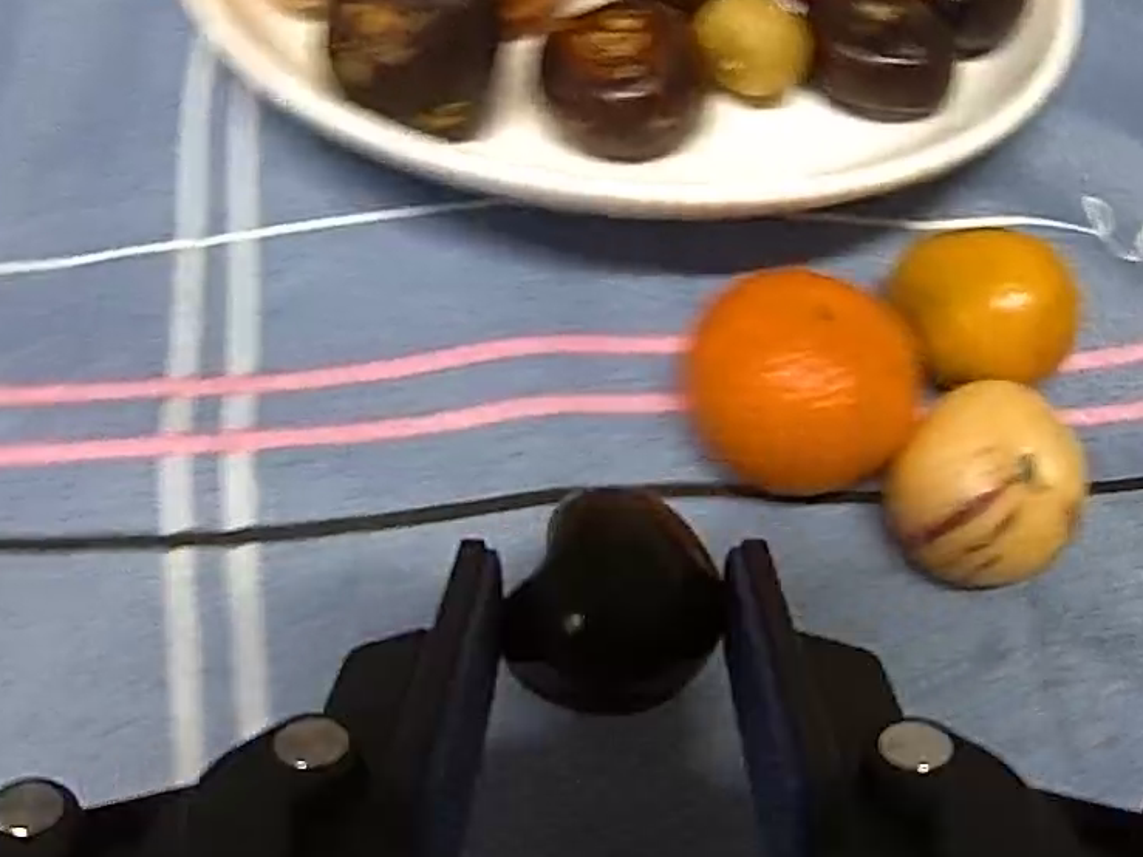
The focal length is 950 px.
**Question:** A caption banner slides in from one edge of the photo. From which edge, top or bottom, must it come to cover the yellow-orange fruit near (984, 307) before the pale streaked fruit near (984, 503)?
**Answer:** Top.

**Question:** If a flashlight at the yellow-orange fruit near (984, 307) were aimed straight at the orange near (800, 382), which way across the photo would its beam point, left or right?
**Answer:** Left.

**Question:** If you rotated the image a half turn, which side of the pale streaked fruit near (984, 503) would the orange near (800, 382) be on, right or left?
**Answer:** Right.

**Question:** Moving the pale streaked fruit near (984, 503) the greatest distance sideways to touch a side border, which border, right or left, would it touch?
**Answer:** Left.

**Question:** Which way must the camera pan, right or left, for the white plate near (1009, 84) to leave the frame without ever passing the middle?
**Answer:** Left.

